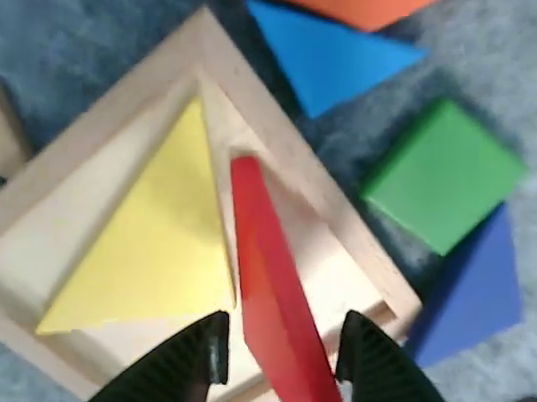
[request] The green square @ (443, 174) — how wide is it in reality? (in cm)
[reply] 3.5 cm.
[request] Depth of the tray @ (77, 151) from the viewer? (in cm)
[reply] 12.3 cm.
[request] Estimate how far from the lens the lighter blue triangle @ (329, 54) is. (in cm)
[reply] 11.6 cm.
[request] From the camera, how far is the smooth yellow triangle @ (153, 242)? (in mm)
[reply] 142 mm.
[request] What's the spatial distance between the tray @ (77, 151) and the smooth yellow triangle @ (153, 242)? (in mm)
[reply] 35 mm.
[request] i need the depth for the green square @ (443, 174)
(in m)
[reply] 0.129 m.
